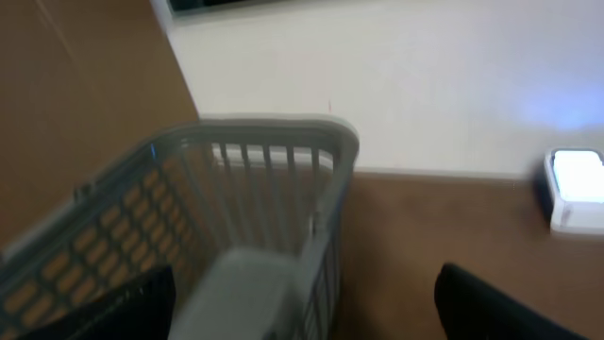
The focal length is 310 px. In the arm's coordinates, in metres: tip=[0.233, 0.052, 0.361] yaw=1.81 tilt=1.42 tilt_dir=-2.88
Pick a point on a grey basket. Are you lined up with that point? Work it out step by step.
Grey basket: at (217, 203)
Spot straight below the gripper: below the image
Gap right in the image ≈ -0.165 m
Gap up in the image ≈ 0.305 m
Image right, in the arm's axes = (cos(yaw), sin(yaw)) = (cos(1.81), sin(1.81)) = (-0.237, 0.972)
Image up, in the arm's axes = (-sin(yaw), cos(yaw)) = (-0.972, -0.237)
Move = gap right × image right + gap up × image up = -0.165 × (-0.237, 0.972) + 0.305 × (-0.972, -0.237) = (-0.257, -0.233) m
New position = tip + move = (0.233, 0.052) + (-0.257, -0.233) = (-0.024, -0.181) m
Distance to move = √((-0.257)² + (-0.233)²) = 0.347 m
Lined up (within 0.02 m)? 0.347 ≥ 0.02, so no
